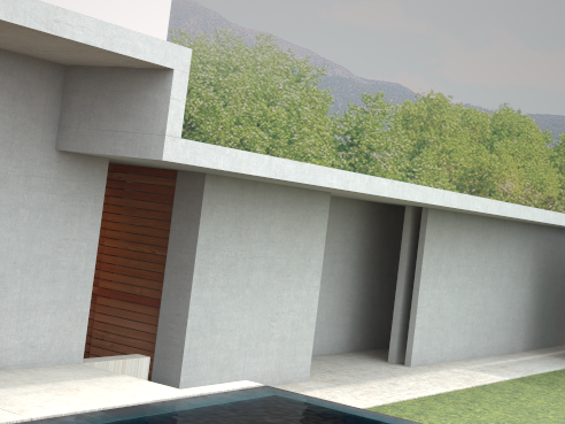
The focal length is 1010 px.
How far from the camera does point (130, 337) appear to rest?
14544 mm

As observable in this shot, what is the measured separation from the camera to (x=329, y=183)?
1289 centimetres

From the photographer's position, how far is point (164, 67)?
32.8 feet

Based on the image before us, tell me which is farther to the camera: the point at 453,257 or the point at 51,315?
the point at 453,257

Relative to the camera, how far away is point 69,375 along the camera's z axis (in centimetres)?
1081

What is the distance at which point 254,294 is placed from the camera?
14.4 meters

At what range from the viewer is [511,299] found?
23.4 m

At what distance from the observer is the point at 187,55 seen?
10216 mm

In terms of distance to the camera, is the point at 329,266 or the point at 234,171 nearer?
the point at 234,171

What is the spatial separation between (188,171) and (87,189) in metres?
2.21

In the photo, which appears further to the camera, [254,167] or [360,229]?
[360,229]

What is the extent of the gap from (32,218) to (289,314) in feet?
18.2

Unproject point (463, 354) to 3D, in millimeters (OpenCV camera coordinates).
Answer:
(3735, 2932, 21274)

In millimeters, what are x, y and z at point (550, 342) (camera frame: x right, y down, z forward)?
(6801, 3307, 26147)

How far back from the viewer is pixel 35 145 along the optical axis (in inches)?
418

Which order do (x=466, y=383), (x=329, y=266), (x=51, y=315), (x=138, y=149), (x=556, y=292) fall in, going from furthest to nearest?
(x=556, y=292) > (x=329, y=266) > (x=466, y=383) > (x=51, y=315) > (x=138, y=149)

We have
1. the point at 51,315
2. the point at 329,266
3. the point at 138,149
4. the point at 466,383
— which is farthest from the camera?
the point at 329,266

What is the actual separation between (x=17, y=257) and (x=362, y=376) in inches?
319

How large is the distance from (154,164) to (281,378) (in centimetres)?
458

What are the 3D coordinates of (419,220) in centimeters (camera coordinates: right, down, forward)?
(264, 15, 1967)

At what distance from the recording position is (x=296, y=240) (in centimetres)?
1526

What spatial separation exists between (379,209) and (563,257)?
25.8 feet

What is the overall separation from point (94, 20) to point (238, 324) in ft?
20.3
